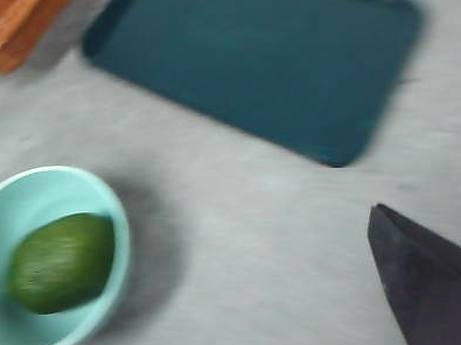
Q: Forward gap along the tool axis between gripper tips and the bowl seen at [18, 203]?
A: About 21.7 cm
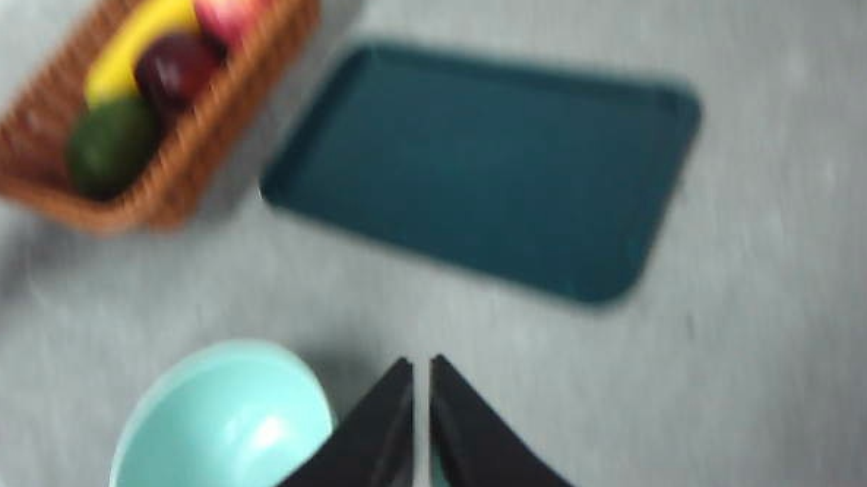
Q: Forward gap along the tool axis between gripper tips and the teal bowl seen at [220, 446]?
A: About 20.0 cm
